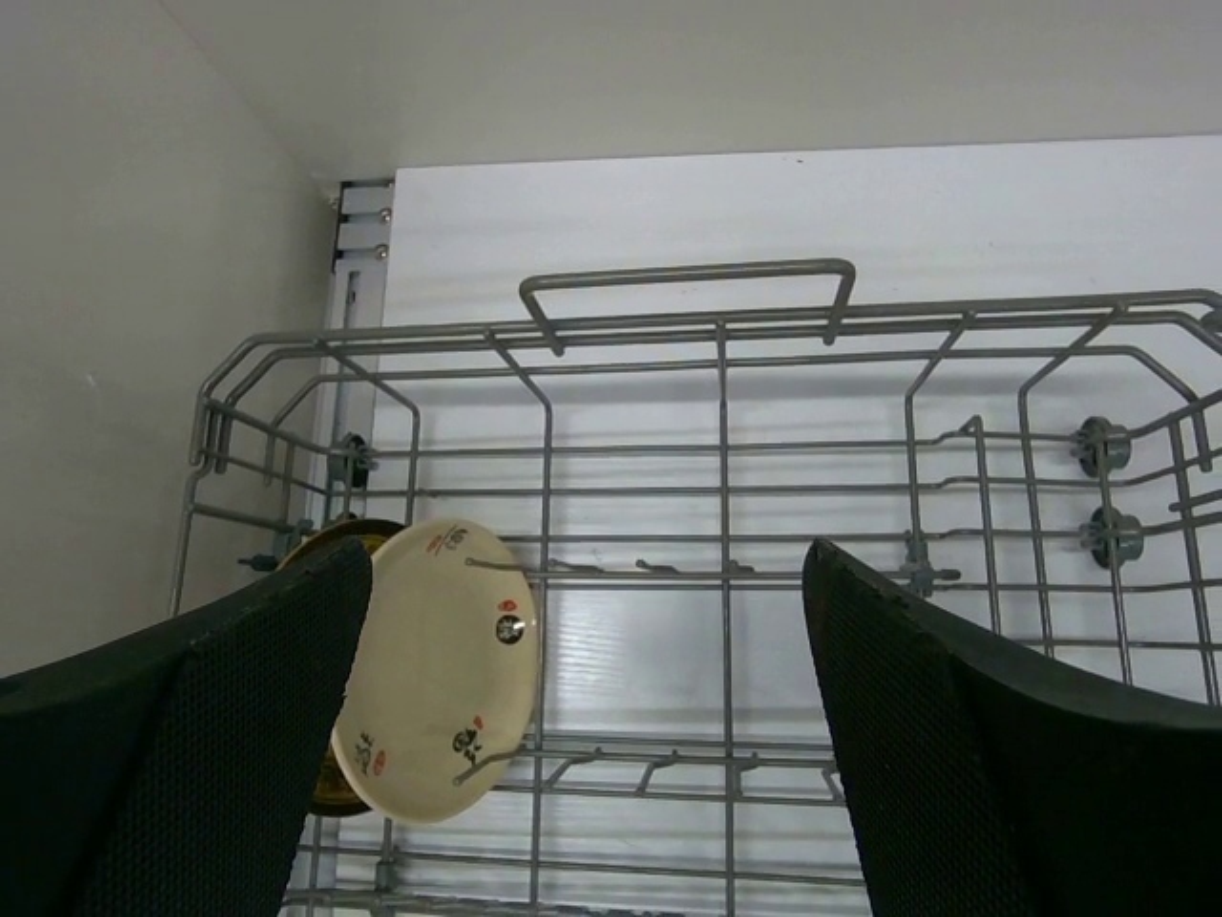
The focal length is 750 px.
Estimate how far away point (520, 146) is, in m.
0.520
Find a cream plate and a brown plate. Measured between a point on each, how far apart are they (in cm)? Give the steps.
Cream plate: at (440, 705), depth ≈ 39.8 cm
Brown plate: at (333, 801), depth ≈ 36.4 cm
Offset in the image plane ≈ 5.8 cm
Depth offset = 39.8 - 36.4 = 3.4 cm
Straight-line distance = √(offset in the image plane² + depth offset²) = √(5.8² + 3.4²) = 6.7 cm
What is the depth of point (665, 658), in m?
0.454
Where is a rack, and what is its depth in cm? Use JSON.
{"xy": [1007, 453], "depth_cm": 46.0}
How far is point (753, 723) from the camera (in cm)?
44.1
